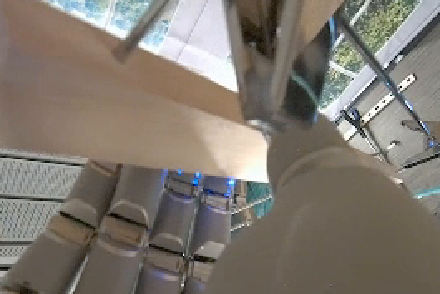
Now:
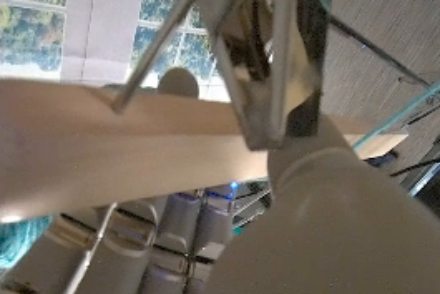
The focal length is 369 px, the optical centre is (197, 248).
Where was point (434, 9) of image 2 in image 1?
out of view
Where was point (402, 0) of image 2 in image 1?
out of view
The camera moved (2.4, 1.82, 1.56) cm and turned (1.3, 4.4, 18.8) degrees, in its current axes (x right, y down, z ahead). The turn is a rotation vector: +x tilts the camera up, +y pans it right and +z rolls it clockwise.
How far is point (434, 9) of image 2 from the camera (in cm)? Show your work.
In image 1: out of view, so can't triangulate
Estimated depth ≈ 155.4 cm
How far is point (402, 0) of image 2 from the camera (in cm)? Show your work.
In image 1: out of view, so can't triangulate
Estimated depth ≈ 163.0 cm
